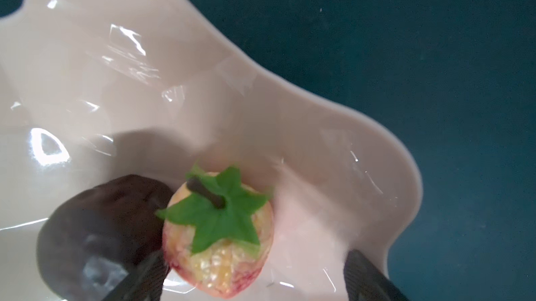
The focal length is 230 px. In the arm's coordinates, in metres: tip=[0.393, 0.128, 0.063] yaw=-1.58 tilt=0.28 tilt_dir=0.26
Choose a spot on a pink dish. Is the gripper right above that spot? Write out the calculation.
Pink dish: at (61, 81)
Where the gripper would land: (245, 269)
Error right in the image ≈ -0.082 m
Error up in the image ≈ 0.072 m
Image right, in the arm's axes = (cos(yaw), sin(yaw)) = (cos(-1.58), sin(-1.58)) = (-0.009, -1.000)
Image up, in the arm's axes = (-sin(yaw), cos(yaw)) = (1.000, -0.009)
Move = error right × image right + error up × image up = -0.082 × (-0.009, -1.000) + 0.072 × (1.000, -0.009) = (0.073, 0.081) m
Goal = tip + move = (0.393, 0.128) + (0.073, 0.081) = (0.466, 0.209) m
Distance to move = √(0.073² + 0.081²) = 0.109 m
Lined up (within 0.02 m)? 0.109 ≥ 0.02, so no
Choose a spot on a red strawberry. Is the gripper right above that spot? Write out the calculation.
Red strawberry: at (217, 247)
Where the gripper would land: (245, 269)
Error right in the image ≈ -0.010 m
Error up in the image ≈ 0.016 m
Image right, in the arm's axes = (cos(yaw), sin(yaw)) = (cos(-1.58), sin(-1.58)) = (-0.009, -1.000)
Image up, in the arm's axes = (-sin(yaw), cos(yaw)) = (1.000, -0.009)
Move = error right × image right + error up × image up = -0.010 × (-0.009, -1.000) + 0.016 × (1.000, -0.009) = (0.016, 0.010) m
Goal = tip + move = (0.393, 0.128) + (0.016, 0.010) = (0.409, 0.138) m
Distance to move = √(0.016² + 0.010²) = 0.019 m
Lined up (within 0.02 m)? 0.019 < 0.02, so yes
